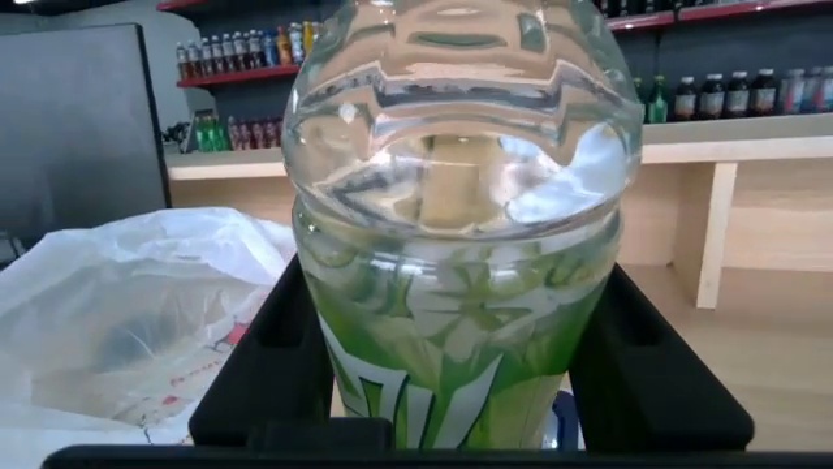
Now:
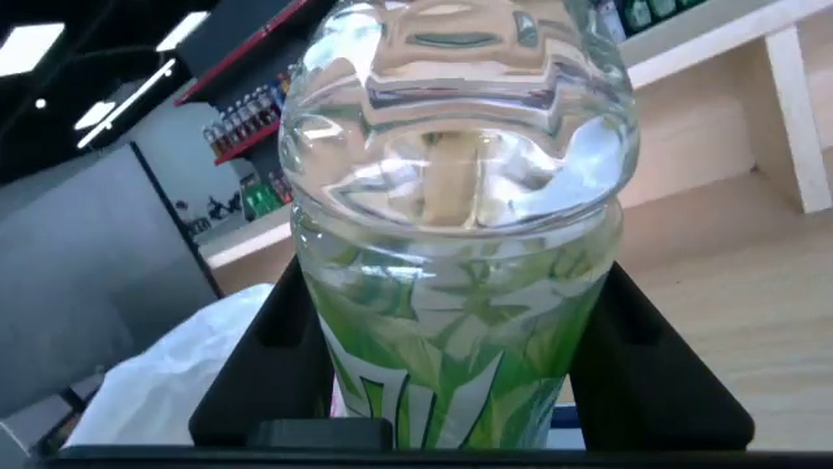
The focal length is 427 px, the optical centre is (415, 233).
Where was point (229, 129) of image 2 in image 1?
[206, 57]
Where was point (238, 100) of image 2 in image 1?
[227, 34]
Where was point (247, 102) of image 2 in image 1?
[236, 39]
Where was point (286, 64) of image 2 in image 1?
[290, 21]
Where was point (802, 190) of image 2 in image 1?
[699, 289]
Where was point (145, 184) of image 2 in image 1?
[137, 71]
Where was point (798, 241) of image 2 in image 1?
[686, 323]
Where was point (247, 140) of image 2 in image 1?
[222, 75]
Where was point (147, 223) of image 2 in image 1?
[121, 109]
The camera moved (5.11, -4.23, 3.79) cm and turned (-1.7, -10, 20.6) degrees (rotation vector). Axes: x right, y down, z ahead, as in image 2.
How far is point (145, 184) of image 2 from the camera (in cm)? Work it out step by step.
In image 1: (137, 71)
Lens distortion: small
Corrected for the turn = (137, 71) rotated by (1.7, 10, -20.6) degrees = (194, 160)
Disparity in x = 194 - 145 = 49 px
Pixels from centre = 194 - 415 = -221 px
Depth = (focal length × move right - pixels from centre × move ahead) / disparity = (427 × 5.11 - (-221) × 3.79) / 49 = (2181.97 - (-837.59)) / 49 = 3019.56 / 49 = 61.6 cm
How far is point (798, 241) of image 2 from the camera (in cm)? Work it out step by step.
In image 1: (686, 323)
Lens distortion: small
Corrected for the turn = (686, 323) rotated by (1.7, 10, -20.6) degrees = (818, 192)
Disparity in y = 192 - 241 = -49 px
Pixels from centre = 192 - 233 = -41 px
Depth = (focal length × move down - pixels from centre × move ahead) / disparity = (427 × (-4.23) - (-41) × 3.79) / (-49) = (-1806.21 - (-155.39)) / (-49) = -1650.82 / (-49) = 33.7 cm
